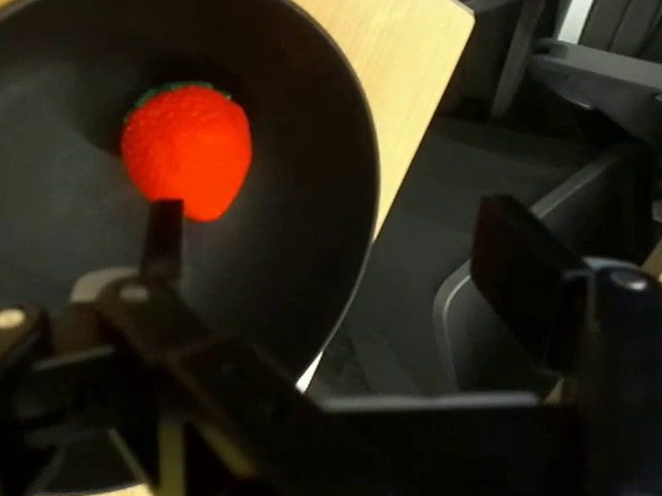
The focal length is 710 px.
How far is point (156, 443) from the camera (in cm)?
10.2
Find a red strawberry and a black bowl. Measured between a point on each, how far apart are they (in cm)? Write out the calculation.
Red strawberry: at (190, 150), depth ≈ 22.9 cm
Black bowl: at (19, 106), depth ≈ 23.8 cm
Difference in the image plane ≈ 5.9 cm
Depth difference = 23.8 − 22.9 = 0.9 cm
Straight-line distance = √(difference in the image plane² + depth difference²) = √(5.9² + 0.9²) = 6.0 cm
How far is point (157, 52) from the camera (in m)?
0.245
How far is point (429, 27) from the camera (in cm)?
32.3
